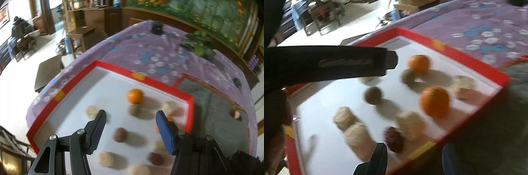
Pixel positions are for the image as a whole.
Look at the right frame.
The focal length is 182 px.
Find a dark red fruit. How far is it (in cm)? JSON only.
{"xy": [394, 138], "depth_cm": 17.4}
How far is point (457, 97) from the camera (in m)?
0.214
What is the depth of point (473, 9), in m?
0.420
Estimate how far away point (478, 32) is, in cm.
33.4
